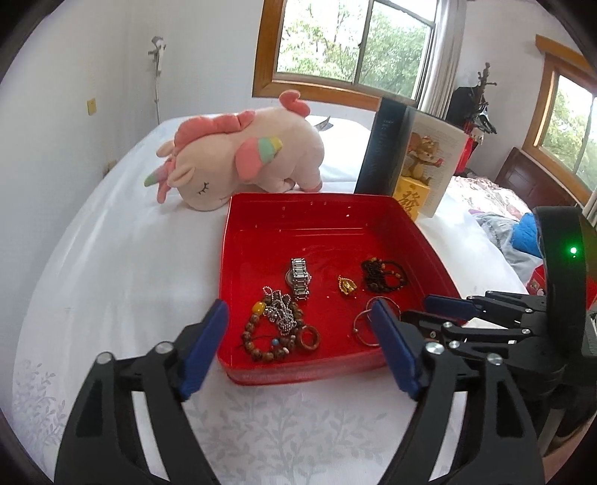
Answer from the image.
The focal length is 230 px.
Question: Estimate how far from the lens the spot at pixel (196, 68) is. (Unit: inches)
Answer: 43.2 inches

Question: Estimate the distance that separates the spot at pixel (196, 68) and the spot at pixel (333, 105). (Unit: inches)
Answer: 43.3 inches

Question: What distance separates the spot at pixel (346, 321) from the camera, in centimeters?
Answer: 25.2 centimeters

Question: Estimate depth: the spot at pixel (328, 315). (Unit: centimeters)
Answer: 25.6 centimeters

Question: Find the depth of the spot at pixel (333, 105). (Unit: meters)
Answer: 1.592 meters

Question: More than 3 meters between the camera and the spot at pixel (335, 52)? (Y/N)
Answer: N

